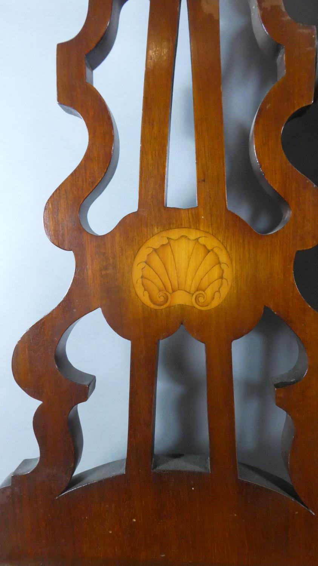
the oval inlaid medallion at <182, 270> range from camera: 17 inches
